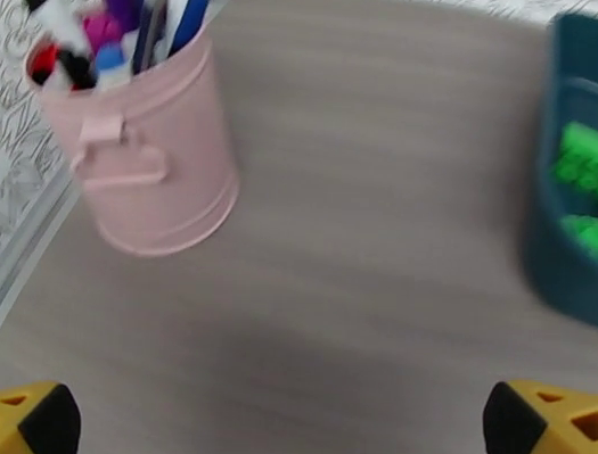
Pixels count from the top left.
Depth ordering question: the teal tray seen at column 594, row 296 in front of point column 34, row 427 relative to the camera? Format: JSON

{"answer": false}

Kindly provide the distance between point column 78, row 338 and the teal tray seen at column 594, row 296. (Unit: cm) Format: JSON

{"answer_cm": 25.8}

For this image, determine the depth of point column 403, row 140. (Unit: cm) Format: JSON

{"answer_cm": 30.9}

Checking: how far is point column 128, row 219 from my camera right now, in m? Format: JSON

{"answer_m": 0.225}

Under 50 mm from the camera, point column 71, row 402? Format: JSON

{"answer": false}

